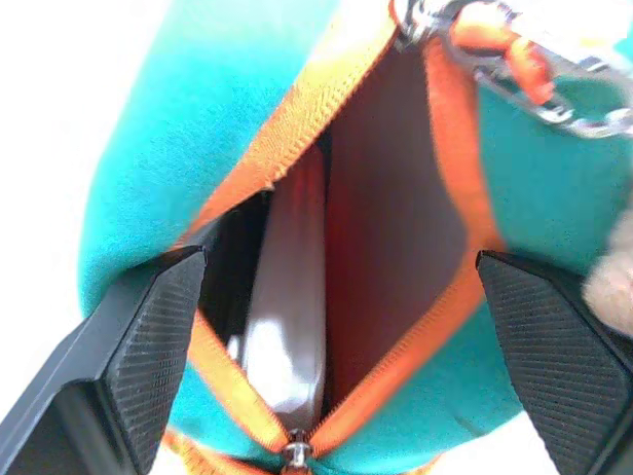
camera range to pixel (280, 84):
3 inches
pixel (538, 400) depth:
3 inches
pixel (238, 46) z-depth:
3 inches
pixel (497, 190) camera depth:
3 inches
